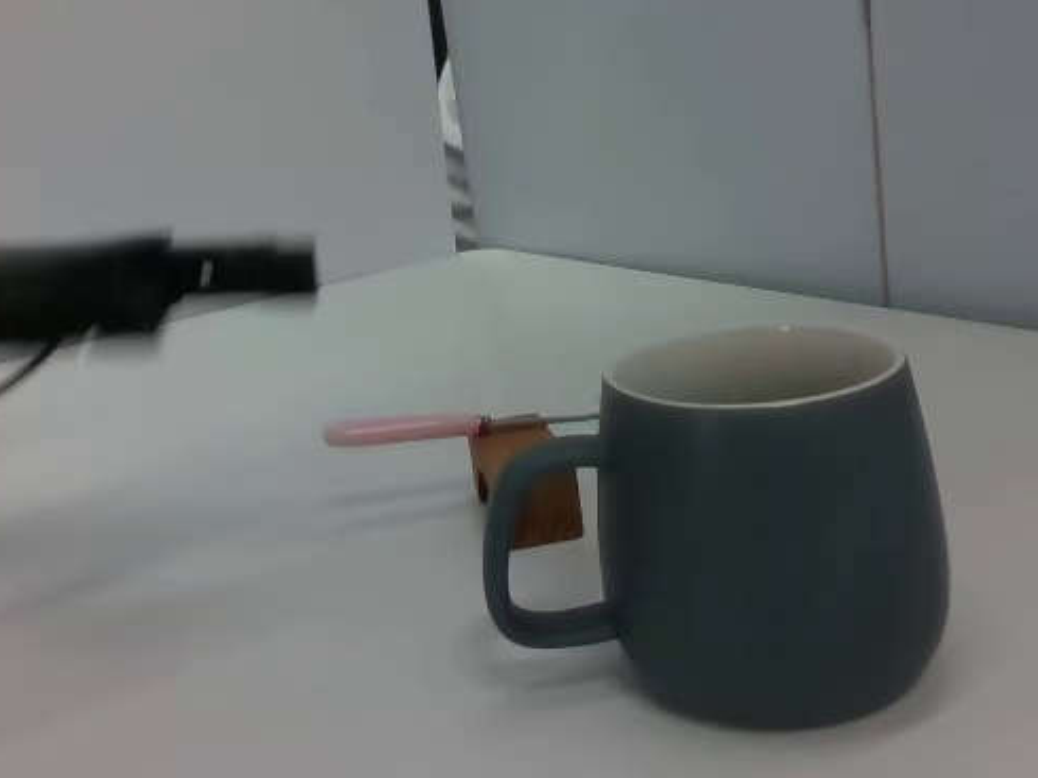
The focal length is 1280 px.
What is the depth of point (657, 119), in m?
0.859
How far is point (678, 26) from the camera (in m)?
0.824
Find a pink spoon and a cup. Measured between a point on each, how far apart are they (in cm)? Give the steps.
Pink spoon: pixel (420, 427), depth ≈ 50.2 cm
Cup: pixel (774, 535), depth ≈ 31.8 cm
Difference across the image ≈ 9.3 cm
Depth difference = 50.2 - 31.8 = 18.4 cm
Total distance = sqrt(difference across the image^2 + depth difference^2) = sqrt(9.3^2 + 18.4^2) = 20.6 cm
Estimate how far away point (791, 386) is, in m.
0.380
